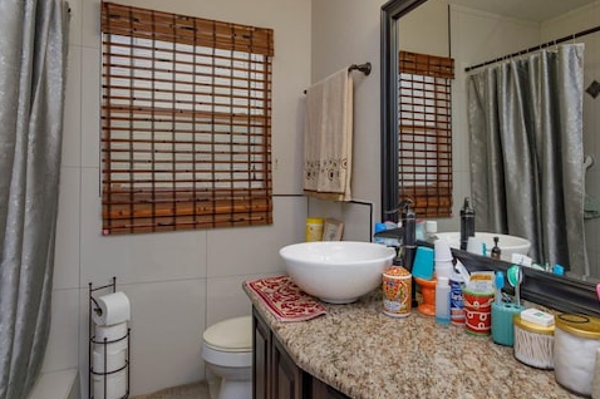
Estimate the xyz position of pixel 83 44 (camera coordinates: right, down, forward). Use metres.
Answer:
(-1.10, -0.79, 2.04)

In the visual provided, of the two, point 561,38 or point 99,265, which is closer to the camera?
point 561,38

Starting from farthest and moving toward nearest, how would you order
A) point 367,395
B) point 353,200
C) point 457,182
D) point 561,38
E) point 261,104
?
point 261,104
point 353,200
point 457,182
point 561,38
point 367,395

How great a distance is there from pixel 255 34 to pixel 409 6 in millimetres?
1123

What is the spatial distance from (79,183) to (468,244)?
6.21ft

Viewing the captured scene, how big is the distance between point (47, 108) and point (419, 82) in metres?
1.52

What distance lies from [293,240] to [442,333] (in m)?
1.54

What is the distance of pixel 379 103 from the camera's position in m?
1.68

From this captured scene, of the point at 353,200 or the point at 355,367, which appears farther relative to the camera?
the point at 353,200

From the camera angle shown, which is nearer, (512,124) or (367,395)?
(367,395)

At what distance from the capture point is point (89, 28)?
6.73 feet

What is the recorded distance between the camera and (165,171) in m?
2.16

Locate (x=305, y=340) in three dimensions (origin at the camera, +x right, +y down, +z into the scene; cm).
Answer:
(2, 35, 96)

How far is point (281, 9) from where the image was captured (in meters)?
2.40

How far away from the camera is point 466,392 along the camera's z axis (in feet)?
2.30

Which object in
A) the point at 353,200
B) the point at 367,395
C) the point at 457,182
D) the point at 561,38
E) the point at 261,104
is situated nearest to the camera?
the point at 367,395

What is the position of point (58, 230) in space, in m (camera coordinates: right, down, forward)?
(-1.21, 0.16, 2.02)

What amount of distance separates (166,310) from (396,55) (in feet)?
5.91

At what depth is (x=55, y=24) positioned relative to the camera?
1.67 m

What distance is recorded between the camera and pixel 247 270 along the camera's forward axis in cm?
237

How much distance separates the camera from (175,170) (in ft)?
7.14

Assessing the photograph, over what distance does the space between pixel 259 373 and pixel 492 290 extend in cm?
87

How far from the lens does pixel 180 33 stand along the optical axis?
2.17 m
